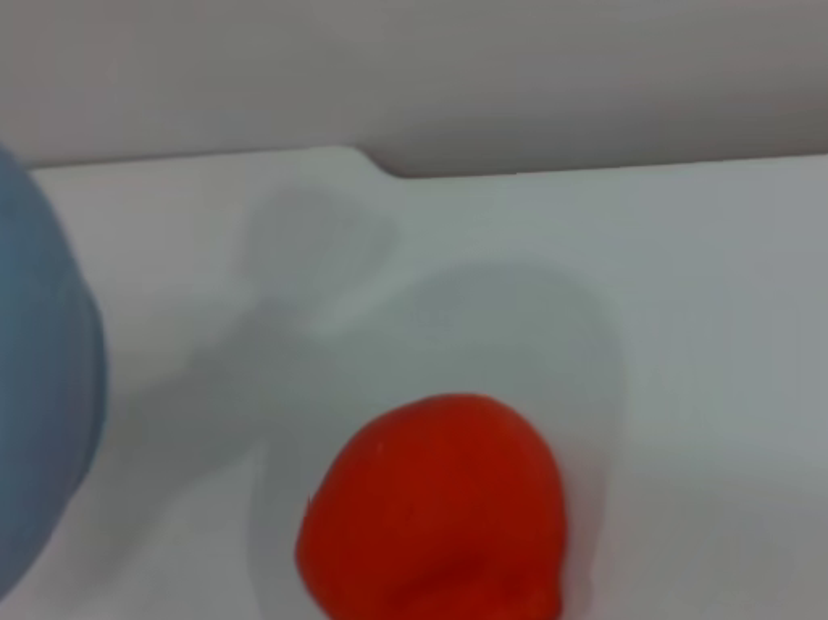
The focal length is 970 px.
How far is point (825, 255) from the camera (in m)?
0.330
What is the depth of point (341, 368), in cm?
41.0
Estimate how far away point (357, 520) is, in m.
0.285
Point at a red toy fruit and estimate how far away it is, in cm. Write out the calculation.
Position in the image: (431, 541)
Opposite edges: (320, 488), (561, 564)
Size in the image = sqrt((561 - 320)^2 + (564 - 488)^2) = 253 px
Actual size ≈ 7.6 cm
Depth = focal length * actual size / size in the image = 970 * 7.6 / 253 = 29.1 cm
